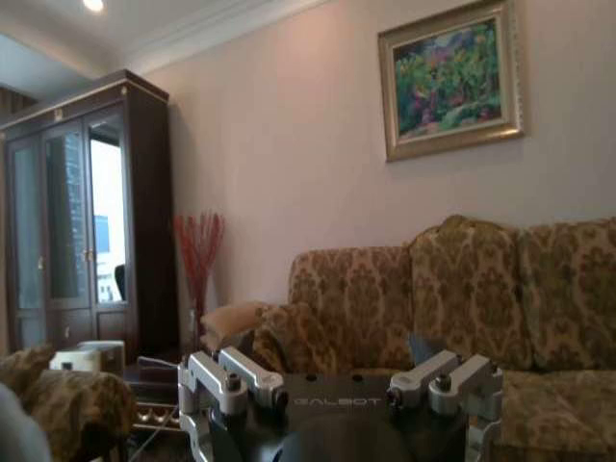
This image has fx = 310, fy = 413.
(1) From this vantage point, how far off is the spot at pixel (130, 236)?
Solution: It's about 226.0 centimeters away.
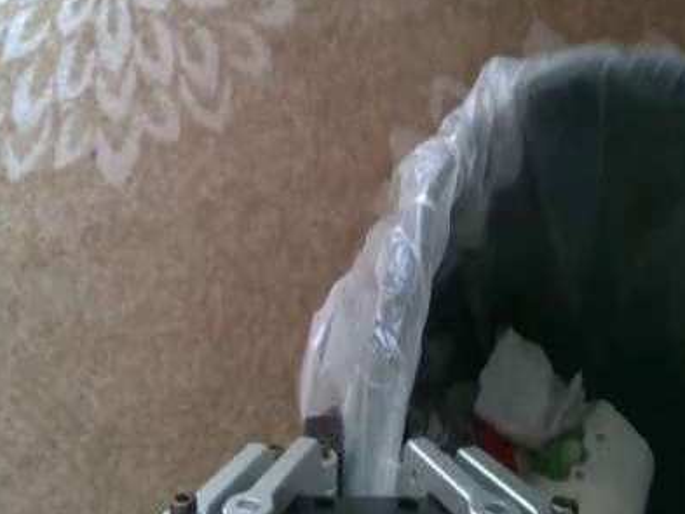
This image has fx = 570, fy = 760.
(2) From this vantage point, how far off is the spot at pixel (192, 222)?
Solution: It's about 59.0 centimeters away.
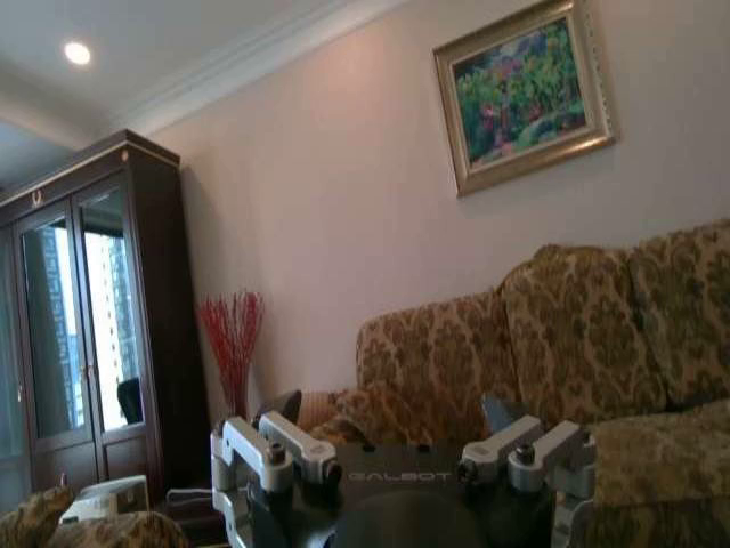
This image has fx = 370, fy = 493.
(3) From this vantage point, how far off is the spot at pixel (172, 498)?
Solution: It's about 176.5 centimeters away.
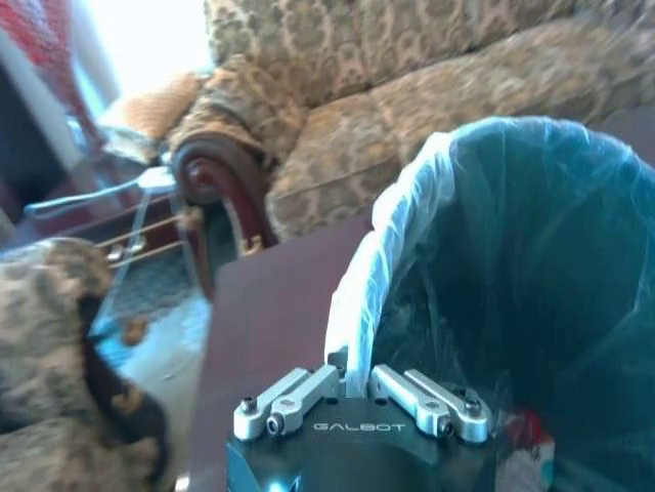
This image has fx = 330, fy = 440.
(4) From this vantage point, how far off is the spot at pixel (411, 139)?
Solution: It's about 124.7 centimeters away.
